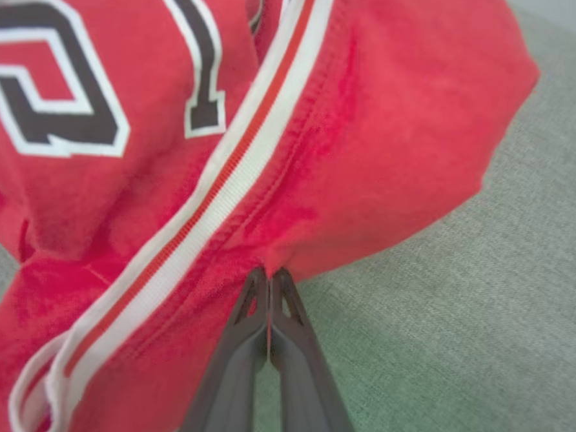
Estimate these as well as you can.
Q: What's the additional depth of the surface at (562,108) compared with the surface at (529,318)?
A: 5.4 centimeters
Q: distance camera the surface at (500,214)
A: 15.5 centimeters
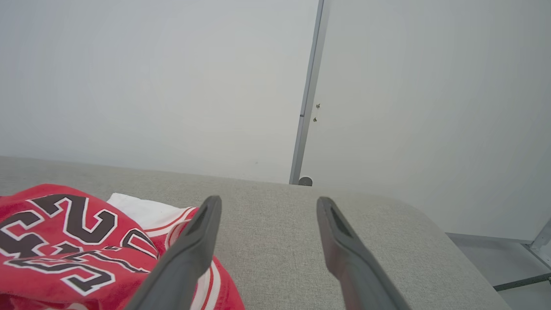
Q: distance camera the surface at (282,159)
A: 68.3 centimeters
